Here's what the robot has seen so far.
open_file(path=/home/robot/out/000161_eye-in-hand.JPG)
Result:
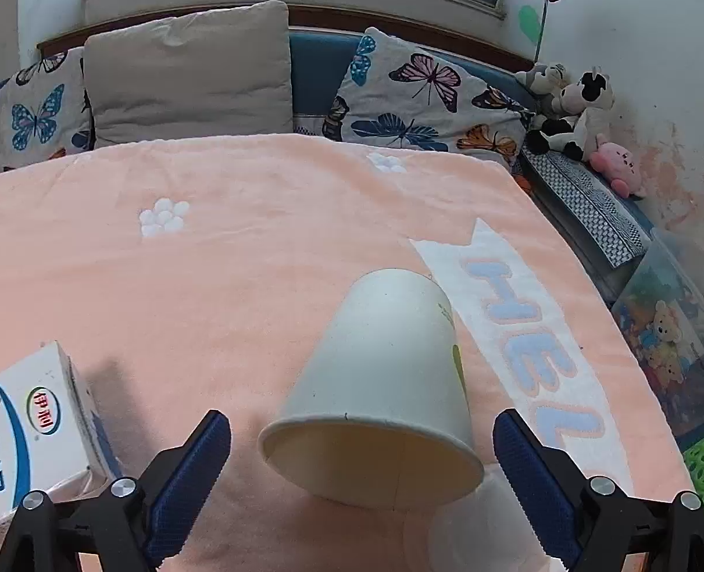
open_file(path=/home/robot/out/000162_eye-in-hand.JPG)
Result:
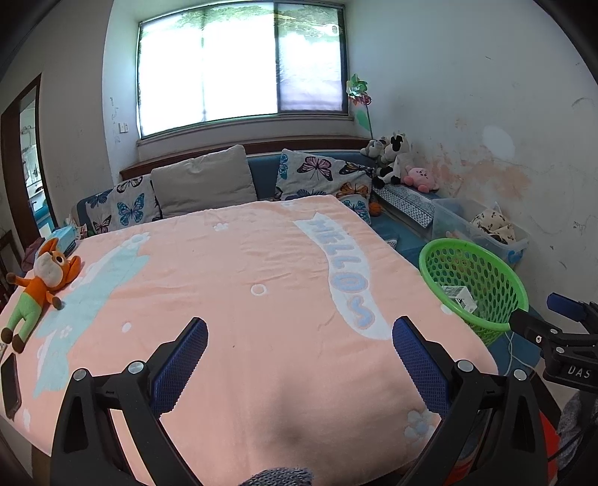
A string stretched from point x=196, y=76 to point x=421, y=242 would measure 226 cm.
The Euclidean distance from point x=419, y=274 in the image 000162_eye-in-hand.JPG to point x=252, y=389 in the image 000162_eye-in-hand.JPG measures 32 cm.
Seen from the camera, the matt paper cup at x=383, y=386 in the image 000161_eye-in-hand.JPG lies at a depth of 10 cm.
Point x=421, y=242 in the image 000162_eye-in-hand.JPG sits 106 cm from the camera.
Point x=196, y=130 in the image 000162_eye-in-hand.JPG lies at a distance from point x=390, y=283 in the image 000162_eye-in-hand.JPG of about 205 cm.
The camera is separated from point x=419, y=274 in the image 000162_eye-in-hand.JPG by 37 cm.
